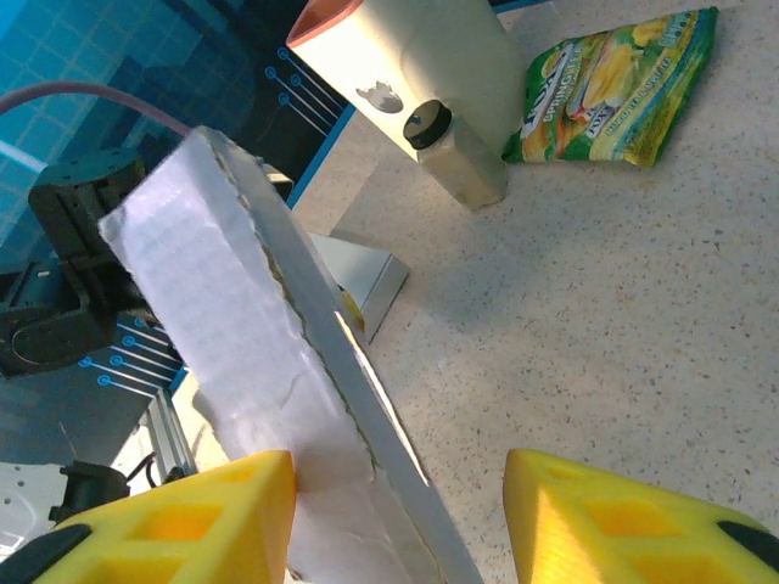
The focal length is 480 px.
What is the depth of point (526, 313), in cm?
37.2
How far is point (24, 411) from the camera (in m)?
0.71
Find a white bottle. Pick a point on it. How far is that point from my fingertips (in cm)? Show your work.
Where the fingertips would meet: pixel (398, 473), depth ≈ 9.3 cm
White bottle: pixel (453, 152), depth ≈ 40.0 cm
Ahead = object depth − fingertip depth = 40.0 − 9.3 = 30.7 cm
Right of the fingertips ≈ 5.1 cm
Down from the fingertips ≈ -15.6 cm
Total distance = √(ahead² + right² + down²) = √(30.7² + 5.1² + (-15.6)²) = 34.8 cm
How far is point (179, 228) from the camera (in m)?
0.09
